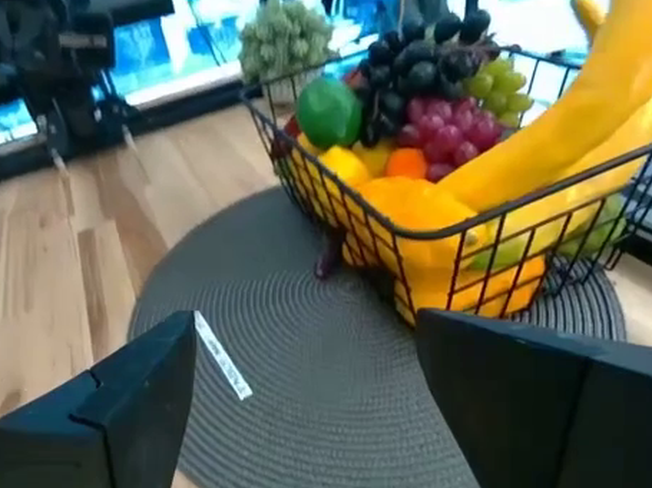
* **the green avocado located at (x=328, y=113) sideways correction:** right 3.9 centimeters
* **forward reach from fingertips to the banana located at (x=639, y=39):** 15.9 centimeters
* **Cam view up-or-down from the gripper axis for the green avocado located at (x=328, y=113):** up
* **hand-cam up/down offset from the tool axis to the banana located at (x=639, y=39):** up 7.3 centimeters
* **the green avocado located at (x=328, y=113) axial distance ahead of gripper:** 28.3 centimeters
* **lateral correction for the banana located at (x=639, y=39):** right 17.8 centimeters
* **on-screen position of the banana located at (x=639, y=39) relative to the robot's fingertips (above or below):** above
